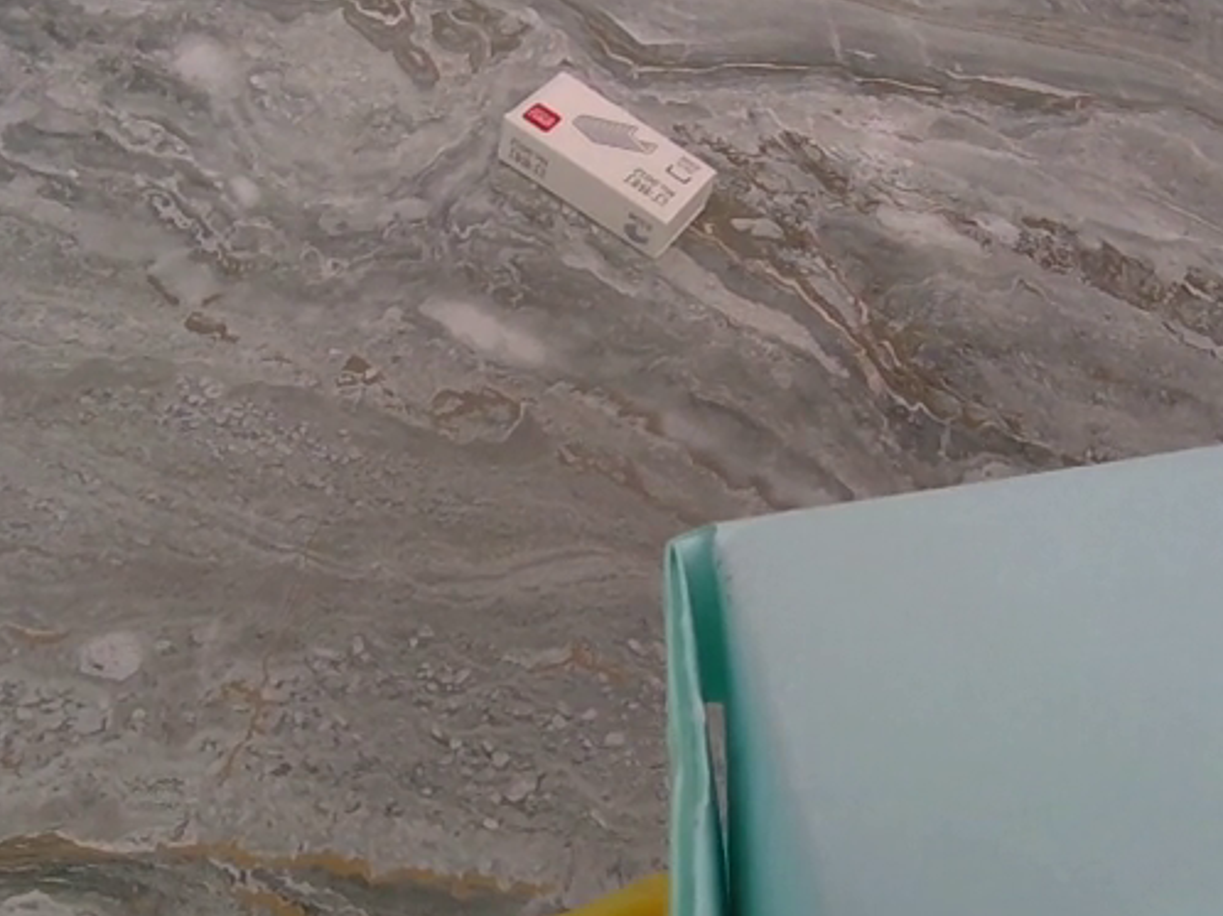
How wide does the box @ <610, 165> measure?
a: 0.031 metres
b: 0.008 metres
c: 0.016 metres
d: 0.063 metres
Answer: a
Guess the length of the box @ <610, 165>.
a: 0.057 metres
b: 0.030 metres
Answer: a
